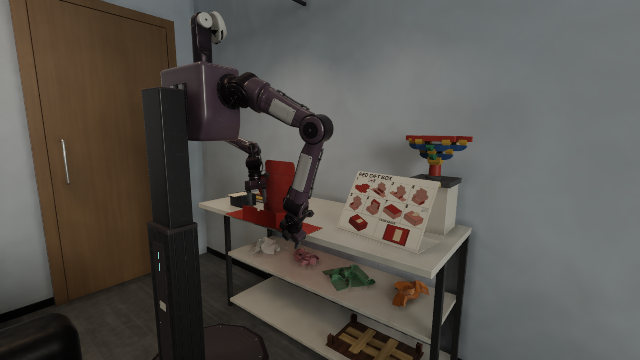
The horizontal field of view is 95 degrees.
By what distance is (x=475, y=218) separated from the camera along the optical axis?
1.465 meters

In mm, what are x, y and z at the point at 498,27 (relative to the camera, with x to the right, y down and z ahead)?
(788, -673, 1310)

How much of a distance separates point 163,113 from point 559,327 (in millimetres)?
1828

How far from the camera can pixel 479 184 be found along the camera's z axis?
143.5 cm

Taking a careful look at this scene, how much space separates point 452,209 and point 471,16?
897 millimetres

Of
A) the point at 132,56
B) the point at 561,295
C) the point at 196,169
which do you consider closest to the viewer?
the point at 561,295

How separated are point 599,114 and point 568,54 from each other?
26.4cm

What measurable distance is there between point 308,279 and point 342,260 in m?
0.334

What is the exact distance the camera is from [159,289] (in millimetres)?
1119

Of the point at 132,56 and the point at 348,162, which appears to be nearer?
the point at 348,162

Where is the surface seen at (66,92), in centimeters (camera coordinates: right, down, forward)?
(-174.5, -60.2, 204.4)

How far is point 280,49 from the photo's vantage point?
2.121 m

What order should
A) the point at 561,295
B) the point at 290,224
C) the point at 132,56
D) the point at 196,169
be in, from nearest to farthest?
the point at 290,224, the point at 561,295, the point at 132,56, the point at 196,169

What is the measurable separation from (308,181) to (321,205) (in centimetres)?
87.1

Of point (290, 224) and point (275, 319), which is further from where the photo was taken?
point (275, 319)

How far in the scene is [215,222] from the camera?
2.939m

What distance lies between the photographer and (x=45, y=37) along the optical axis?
6.337 ft

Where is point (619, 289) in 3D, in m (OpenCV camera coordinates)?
(1.183, 0.433, 1.172)

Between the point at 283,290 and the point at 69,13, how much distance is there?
7.983 ft

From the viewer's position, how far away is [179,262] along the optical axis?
3.507ft

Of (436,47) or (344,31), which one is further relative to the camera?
(344,31)

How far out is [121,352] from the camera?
5.573 feet

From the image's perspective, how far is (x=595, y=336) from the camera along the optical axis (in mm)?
1236
